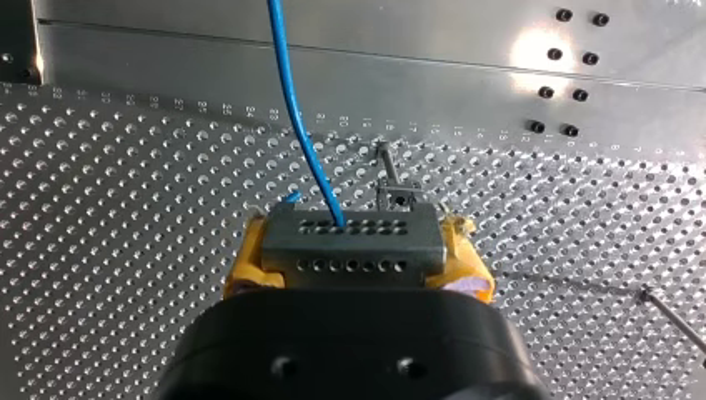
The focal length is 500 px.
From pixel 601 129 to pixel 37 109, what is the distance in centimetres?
50.7

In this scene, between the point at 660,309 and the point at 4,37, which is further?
the point at 660,309

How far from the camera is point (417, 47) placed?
1.414 feet

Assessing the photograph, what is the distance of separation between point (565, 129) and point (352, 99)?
19.5 centimetres

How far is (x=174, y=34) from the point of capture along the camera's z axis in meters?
0.425

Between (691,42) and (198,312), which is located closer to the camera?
(691,42)

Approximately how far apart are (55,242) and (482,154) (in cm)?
41.9

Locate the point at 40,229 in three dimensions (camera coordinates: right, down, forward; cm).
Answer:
(-30.4, 1.5, 48.8)

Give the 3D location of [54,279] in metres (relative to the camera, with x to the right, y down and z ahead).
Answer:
(-0.303, 0.066, 0.507)

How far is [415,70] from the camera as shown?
1.436ft

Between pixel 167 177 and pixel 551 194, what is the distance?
362 millimetres

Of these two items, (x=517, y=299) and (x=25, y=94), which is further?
(x=517, y=299)

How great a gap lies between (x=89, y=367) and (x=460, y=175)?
443 millimetres

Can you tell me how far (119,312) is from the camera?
52.1 cm

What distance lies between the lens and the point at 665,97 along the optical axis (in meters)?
0.445

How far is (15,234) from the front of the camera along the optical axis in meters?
0.490

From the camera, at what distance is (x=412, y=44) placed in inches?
16.92

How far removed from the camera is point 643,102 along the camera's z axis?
0.447m

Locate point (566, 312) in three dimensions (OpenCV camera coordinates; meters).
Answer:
(0.220, 0.102, 0.522)

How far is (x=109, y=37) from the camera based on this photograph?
42.6 cm

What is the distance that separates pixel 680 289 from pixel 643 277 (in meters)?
0.043
